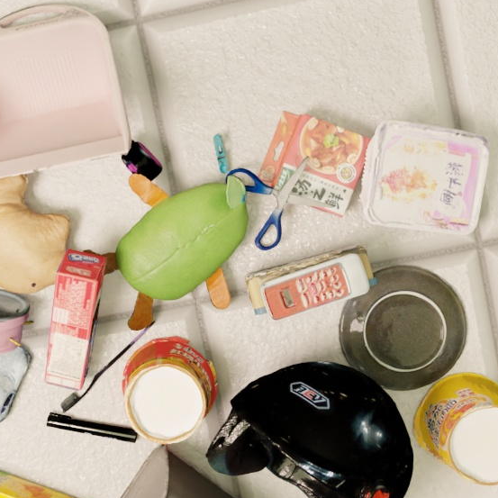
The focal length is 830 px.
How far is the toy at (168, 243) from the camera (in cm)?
112.2
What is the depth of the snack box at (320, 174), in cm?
112.6
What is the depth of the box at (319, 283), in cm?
111.8
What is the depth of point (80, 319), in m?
1.081
